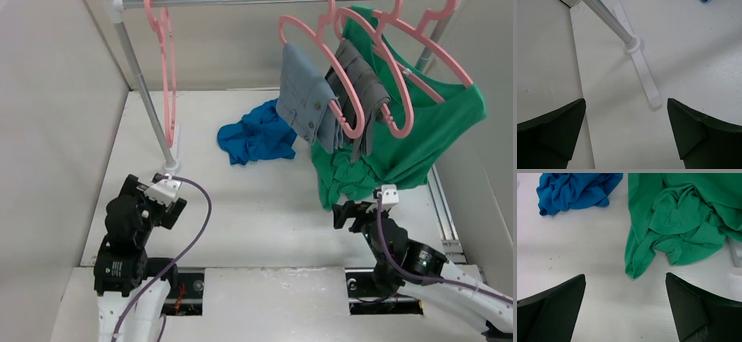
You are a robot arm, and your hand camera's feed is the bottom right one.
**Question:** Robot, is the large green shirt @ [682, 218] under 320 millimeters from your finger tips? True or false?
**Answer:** true

